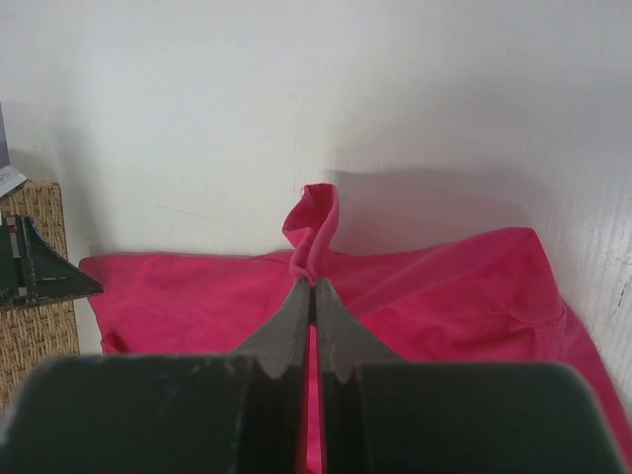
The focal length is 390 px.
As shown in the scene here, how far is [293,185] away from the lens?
1.048 feet

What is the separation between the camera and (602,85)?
0.197 m

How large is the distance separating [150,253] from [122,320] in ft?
0.410

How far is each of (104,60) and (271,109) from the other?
0.844 feet

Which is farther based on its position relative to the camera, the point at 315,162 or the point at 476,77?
the point at 315,162

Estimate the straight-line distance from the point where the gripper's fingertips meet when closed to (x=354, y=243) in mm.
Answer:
152

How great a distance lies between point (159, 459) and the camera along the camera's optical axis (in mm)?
29

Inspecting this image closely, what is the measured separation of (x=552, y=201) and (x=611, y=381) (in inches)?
4.30

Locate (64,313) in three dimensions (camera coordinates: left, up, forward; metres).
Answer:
(0.397, -0.112, 0.599)

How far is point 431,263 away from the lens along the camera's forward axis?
0.238m

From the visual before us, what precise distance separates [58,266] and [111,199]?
0.325 feet

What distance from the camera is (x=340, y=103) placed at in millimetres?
281

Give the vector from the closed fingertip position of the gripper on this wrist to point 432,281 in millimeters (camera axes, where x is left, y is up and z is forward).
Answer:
(-74, -7, 93)

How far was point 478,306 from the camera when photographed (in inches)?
9.23

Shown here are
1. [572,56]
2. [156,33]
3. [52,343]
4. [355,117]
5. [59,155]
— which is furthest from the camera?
[52,343]

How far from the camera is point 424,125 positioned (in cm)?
25.1

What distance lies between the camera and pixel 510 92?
22.0cm

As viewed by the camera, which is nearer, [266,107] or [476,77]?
[476,77]

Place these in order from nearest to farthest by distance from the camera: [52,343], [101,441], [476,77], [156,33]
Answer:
[101,441] < [476,77] < [156,33] < [52,343]

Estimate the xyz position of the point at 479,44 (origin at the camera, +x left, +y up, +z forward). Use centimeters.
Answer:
(-9.5, 11.6, 22.4)

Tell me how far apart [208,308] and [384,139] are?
25.4 centimetres

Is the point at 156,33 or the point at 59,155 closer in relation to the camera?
the point at 156,33

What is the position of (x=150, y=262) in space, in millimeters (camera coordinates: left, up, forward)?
(197, -23, 454)

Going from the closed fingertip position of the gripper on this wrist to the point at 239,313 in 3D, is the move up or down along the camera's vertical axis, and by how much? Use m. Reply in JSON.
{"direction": "down", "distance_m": 0.053}

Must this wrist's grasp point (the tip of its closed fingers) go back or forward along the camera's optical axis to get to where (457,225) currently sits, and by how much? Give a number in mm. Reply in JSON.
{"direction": "forward", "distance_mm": 102}

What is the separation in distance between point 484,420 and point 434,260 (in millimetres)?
215

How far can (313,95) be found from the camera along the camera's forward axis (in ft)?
0.961
